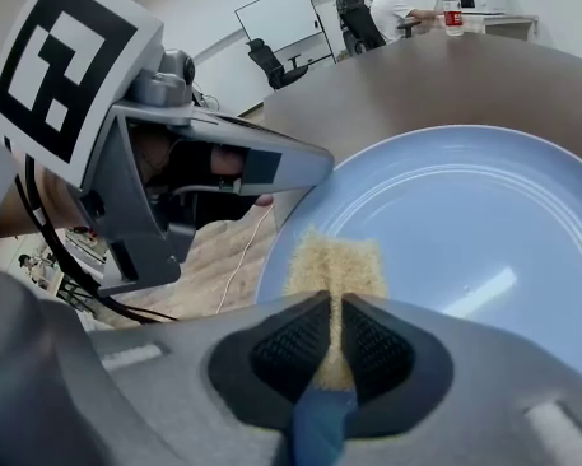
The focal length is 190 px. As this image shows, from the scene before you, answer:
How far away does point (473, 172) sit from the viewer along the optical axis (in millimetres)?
106

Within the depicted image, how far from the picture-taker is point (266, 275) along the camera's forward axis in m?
0.14

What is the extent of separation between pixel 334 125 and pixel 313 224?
19.7 centimetres

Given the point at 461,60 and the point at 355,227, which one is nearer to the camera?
the point at 355,227

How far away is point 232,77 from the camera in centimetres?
284.2

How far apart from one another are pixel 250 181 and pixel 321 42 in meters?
4.22

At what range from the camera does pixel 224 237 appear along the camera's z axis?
1675 mm

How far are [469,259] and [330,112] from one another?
0.31 metres

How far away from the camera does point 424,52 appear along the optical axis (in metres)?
0.28

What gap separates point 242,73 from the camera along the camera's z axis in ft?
9.22

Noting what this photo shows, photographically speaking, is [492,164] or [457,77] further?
[457,77]

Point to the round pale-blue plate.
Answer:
(520, 247)

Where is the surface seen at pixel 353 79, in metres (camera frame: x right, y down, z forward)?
(0.134, -0.357, 0.343)

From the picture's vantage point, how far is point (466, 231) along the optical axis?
0.10 meters

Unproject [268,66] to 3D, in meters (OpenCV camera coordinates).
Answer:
(-0.476, -2.525, 2.345)

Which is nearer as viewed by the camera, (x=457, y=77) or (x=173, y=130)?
(x=173, y=130)

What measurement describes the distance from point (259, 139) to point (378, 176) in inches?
4.10

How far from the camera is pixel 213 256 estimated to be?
5.313 feet
